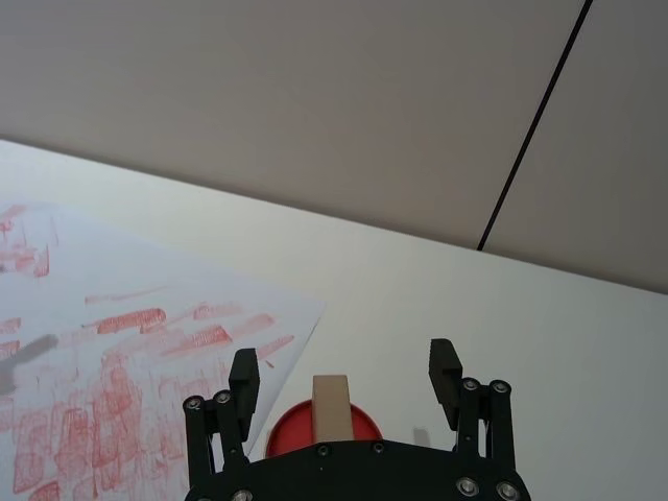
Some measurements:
> How much distance separates the camera from the point at (313, 486)?
4.0 in
> Report the depth difference of the point at (543, 213) with respect to the point at (245, 403).
7.2 in
> Is the point at (603, 483) at a shallower depth than the point at (229, 32)? Return a boolean.
True
> I need to know: is the point at (559, 221) over 20 in from the camera? Return a boolean.
False
> Camera distance of the point at (60, 264)?
11.8 in
> For the log: distance between the point at (245, 403) and the point at (603, 483)?
8.7 in
> Not the pixel distance, the real one: how far is the point at (313, 486) from the point at (559, 221)?
12.1 in
